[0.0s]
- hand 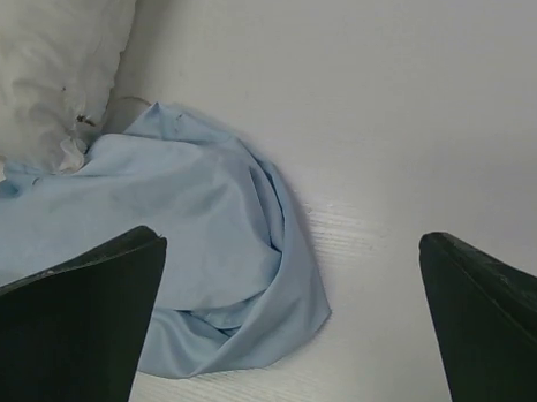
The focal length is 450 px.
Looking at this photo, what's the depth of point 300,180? Roughly 47.2cm.
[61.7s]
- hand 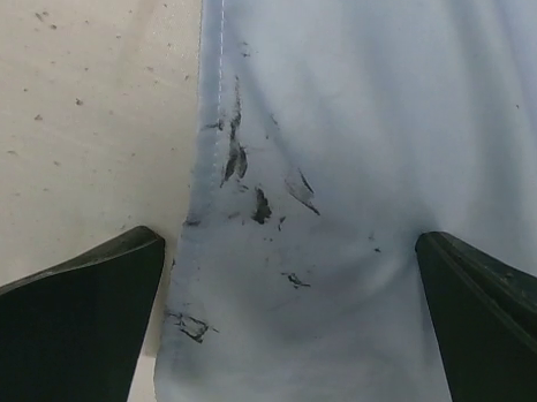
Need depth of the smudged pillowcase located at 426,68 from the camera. Roughly 12.3cm.
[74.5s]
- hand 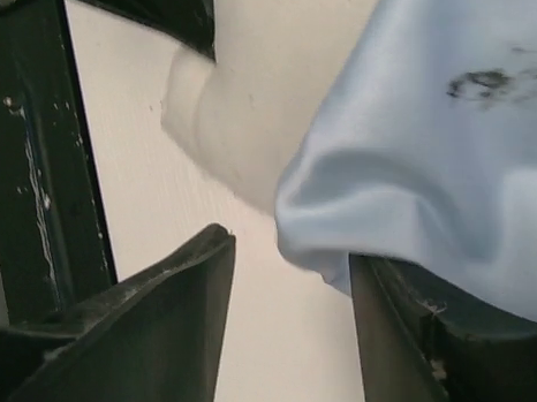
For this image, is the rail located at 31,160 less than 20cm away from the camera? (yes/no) No.
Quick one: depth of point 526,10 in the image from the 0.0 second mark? Roughly 44.0cm.
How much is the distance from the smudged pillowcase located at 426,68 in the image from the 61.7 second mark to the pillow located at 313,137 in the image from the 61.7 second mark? Roughly 3.8cm.
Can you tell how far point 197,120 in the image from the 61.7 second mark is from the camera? Roughly 12.6cm.
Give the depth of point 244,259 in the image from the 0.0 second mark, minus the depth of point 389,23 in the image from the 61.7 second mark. 29.0cm.
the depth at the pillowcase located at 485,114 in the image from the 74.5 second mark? Roughly 11.5cm.
